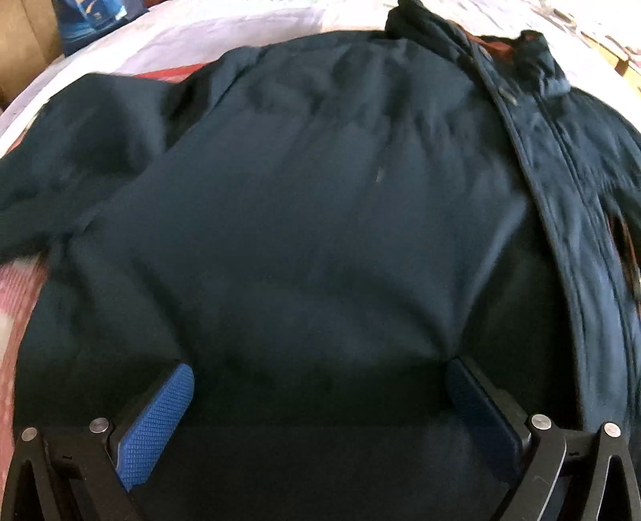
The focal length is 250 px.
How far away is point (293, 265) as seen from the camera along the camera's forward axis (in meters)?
0.108

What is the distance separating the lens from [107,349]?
92mm

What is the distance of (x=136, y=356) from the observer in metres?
0.094

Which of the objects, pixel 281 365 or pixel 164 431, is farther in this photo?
pixel 281 365

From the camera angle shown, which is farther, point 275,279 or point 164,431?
point 275,279

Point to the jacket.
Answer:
[320,200]

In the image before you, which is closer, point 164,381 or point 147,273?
point 164,381

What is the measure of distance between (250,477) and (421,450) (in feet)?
0.246

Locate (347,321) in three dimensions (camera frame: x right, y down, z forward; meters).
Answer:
(0.012, 0.022, 0.103)

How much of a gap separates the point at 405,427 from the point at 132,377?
0.411 ft

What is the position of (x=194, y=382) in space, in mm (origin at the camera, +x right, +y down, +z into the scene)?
(-55, 51, 97)

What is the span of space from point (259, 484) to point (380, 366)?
76 mm

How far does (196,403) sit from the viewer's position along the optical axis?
9.4 cm

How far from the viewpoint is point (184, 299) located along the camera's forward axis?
10.5 centimetres

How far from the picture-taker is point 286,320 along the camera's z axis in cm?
10.3

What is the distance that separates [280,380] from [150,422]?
0.055m

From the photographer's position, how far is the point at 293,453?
87 mm

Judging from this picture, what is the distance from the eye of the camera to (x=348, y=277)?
0.350ft
